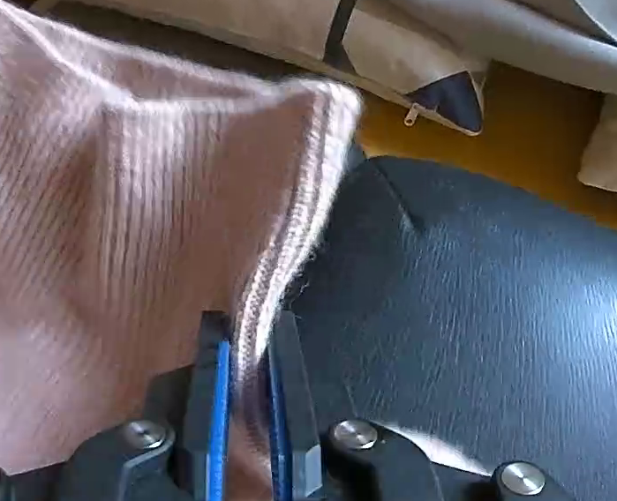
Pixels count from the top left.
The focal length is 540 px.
range the surface at (344, 336) to the surface at (395, 199): 5.6 centimetres
the surface at (75, 404) distance to camera: 13.9 centimetres
the surface at (442, 179) depth value: 20.5 centimetres
measured distance the surface at (467, 294) to the surface at (442, 179): 4.8 centimetres
